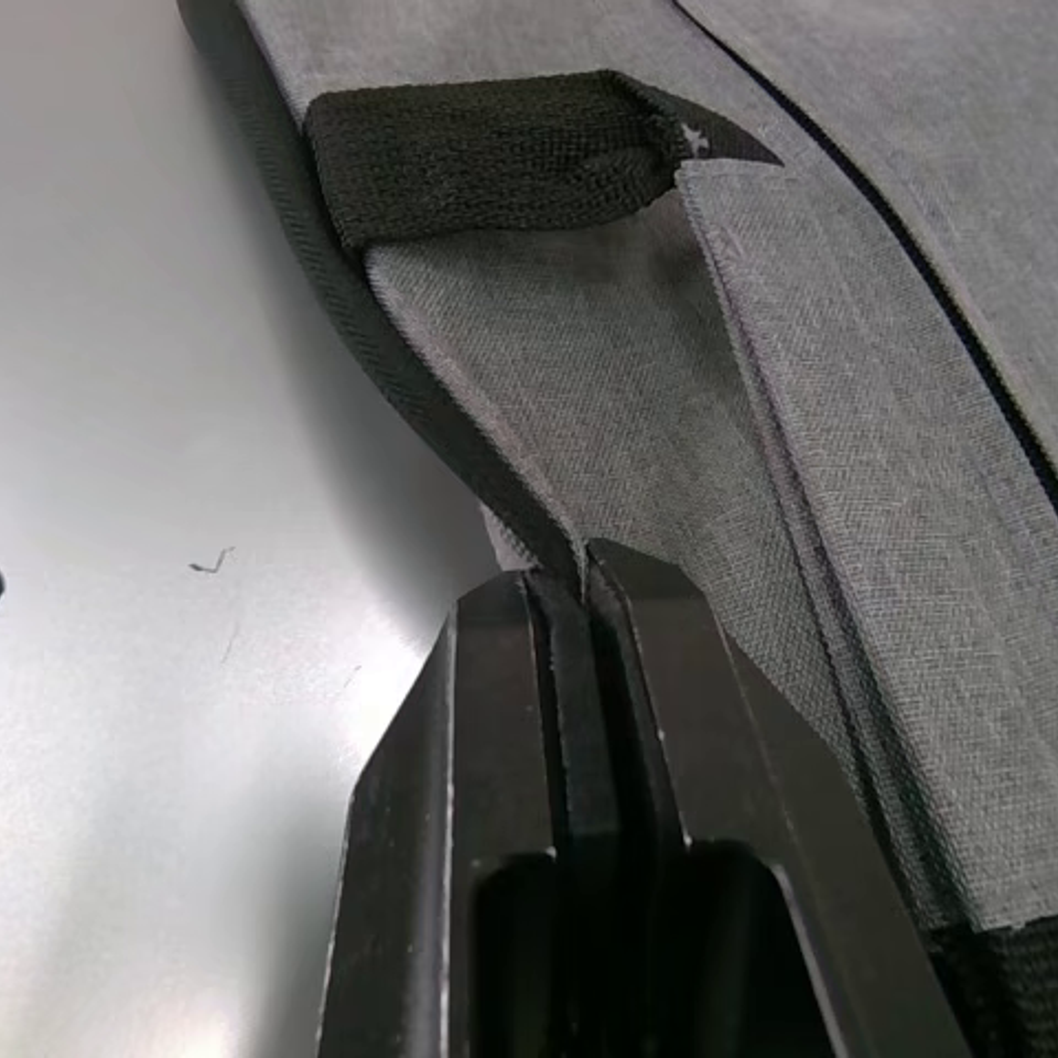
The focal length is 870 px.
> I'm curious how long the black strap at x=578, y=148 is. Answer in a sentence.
The overall length of the black strap at x=578, y=148 works out to 63 mm.
